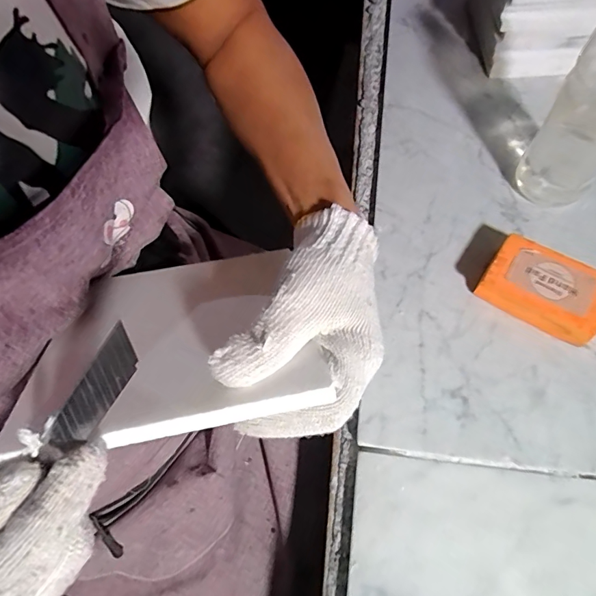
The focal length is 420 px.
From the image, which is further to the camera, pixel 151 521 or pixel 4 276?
pixel 151 521

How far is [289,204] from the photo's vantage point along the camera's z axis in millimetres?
286

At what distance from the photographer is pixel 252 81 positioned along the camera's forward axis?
0.29 m

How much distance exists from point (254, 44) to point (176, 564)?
40.7 cm

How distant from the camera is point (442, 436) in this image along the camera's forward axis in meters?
0.32

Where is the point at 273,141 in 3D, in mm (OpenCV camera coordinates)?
(-17, -108, 290)

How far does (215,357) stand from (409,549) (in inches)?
8.32

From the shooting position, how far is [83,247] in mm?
209

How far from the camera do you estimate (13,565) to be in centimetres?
16.3

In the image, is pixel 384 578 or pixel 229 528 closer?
pixel 384 578

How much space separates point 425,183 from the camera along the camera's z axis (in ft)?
1.38

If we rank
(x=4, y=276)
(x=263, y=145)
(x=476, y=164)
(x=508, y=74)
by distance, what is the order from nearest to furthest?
(x=4, y=276) < (x=263, y=145) < (x=476, y=164) < (x=508, y=74)

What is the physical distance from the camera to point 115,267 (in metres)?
0.31

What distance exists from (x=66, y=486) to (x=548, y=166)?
432 mm

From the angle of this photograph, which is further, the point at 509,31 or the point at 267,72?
the point at 509,31

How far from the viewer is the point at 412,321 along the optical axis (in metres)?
0.36

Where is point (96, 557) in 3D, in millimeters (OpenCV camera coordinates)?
(-158, 203, 342)

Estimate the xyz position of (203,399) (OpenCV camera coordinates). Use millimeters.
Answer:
(-43, 47, 198)

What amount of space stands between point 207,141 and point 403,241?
70.9 centimetres

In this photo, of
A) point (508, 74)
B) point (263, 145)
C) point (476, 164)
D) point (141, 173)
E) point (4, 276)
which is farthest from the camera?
point (508, 74)

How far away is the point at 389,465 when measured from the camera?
1.044ft

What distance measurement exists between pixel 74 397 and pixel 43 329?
61 millimetres

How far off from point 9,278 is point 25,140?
0.06m
